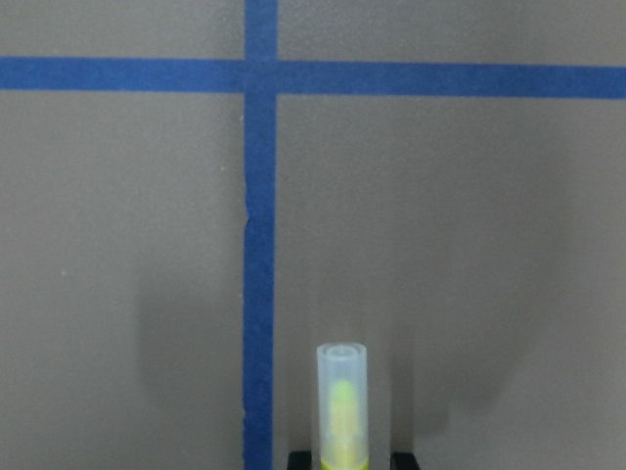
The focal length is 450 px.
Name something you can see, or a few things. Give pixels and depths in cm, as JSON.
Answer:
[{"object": "yellow pen", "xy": [342, 412], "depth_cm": 14.4}]

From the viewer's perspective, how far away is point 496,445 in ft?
0.512

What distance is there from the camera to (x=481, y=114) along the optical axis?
0.144 m

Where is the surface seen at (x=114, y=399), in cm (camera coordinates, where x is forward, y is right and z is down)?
(15.3, -6.7, 5.7)

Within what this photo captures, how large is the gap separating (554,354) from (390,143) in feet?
0.297

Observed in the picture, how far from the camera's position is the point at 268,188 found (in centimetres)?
14.6

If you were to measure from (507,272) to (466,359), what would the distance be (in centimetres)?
3.2

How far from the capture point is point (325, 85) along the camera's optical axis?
143mm

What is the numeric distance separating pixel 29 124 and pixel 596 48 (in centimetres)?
18.2

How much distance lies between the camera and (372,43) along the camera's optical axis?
0.142 metres

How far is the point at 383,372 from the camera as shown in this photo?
0.502 feet

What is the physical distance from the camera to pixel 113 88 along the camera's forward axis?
5.61 inches

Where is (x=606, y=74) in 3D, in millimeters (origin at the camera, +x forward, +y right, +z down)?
(143, 94, -51)

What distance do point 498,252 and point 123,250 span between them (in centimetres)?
12.3

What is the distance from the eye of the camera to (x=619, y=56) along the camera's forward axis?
0.143 metres
